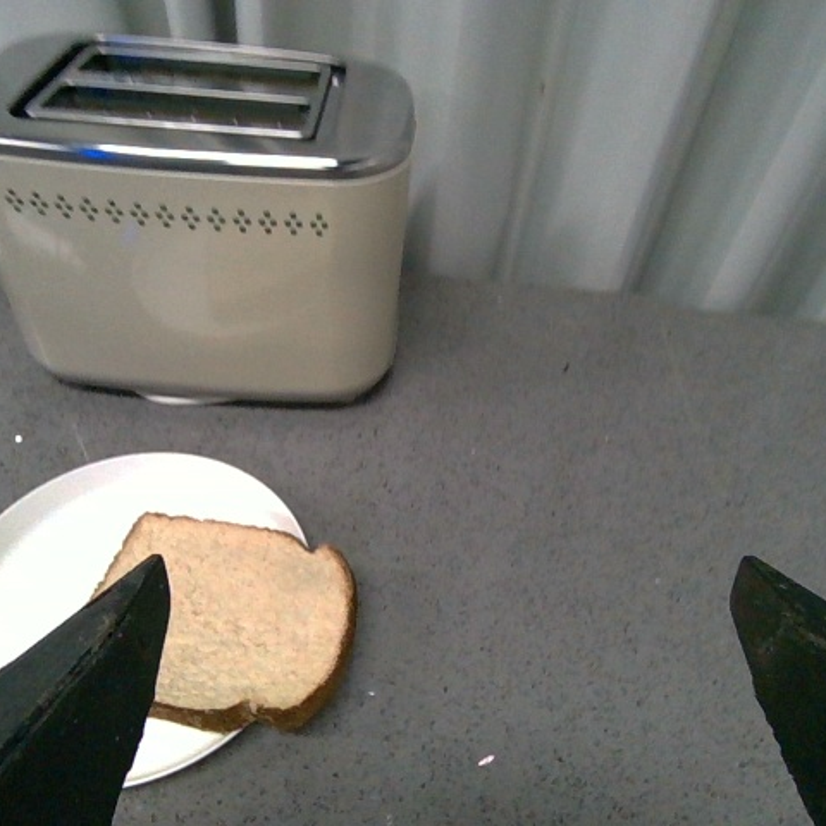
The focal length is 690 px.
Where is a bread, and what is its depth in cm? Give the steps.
Position in the image: (264, 606)
Edges: (206, 728), (238, 525)
Size in pixels = √((238 - 206)² + (728 - 525)²) = 206 px
Real size ≈ 10.4 cm
Depth = focal length × real size / size in pixels = 690 × 10.4 / 206 = 34.8 cm
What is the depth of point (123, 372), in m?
0.45
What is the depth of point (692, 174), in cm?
55.3
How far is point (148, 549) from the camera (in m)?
0.37
